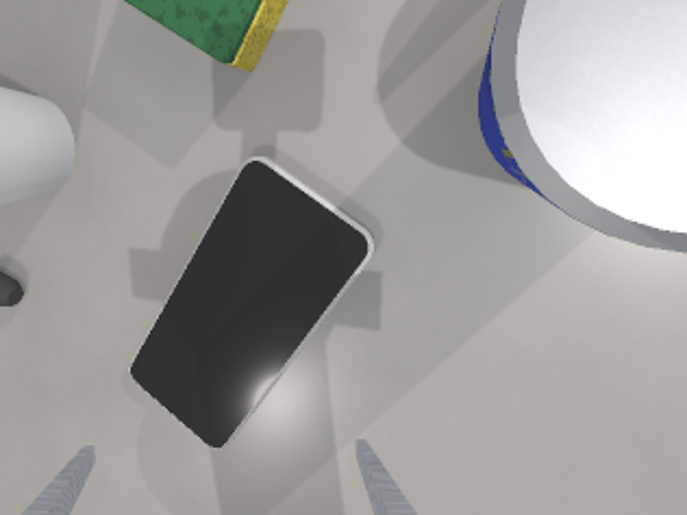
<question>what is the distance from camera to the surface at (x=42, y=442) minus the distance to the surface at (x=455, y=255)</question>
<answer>8.3 cm more distance.</answer>
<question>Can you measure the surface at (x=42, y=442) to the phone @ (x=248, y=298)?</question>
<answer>Approximately 20.4 cm.</answer>
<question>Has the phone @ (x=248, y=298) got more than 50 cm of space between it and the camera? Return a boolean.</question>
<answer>False</answer>
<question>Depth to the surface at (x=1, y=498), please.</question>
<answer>Maybe 32.3 cm.</answer>
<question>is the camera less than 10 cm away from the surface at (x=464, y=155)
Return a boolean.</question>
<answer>False</answer>
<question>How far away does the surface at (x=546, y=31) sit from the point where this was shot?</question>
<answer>Its depth is about 9.4 cm.</answer>
